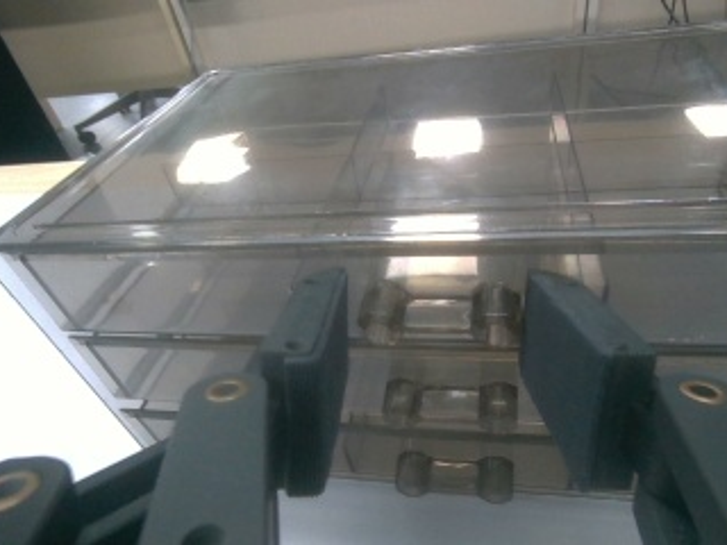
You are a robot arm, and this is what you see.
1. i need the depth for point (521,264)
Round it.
Approx. 9 cm
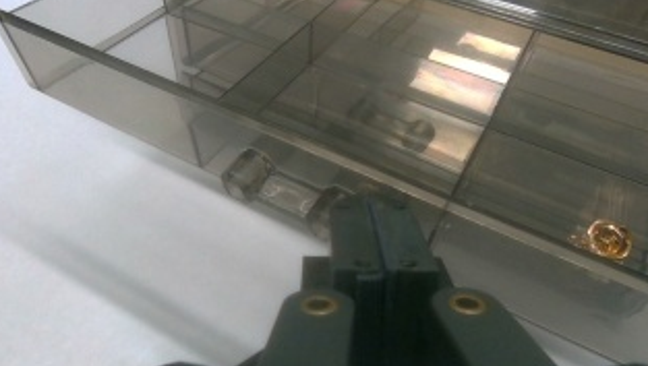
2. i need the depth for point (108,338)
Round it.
Approx. 17 cm
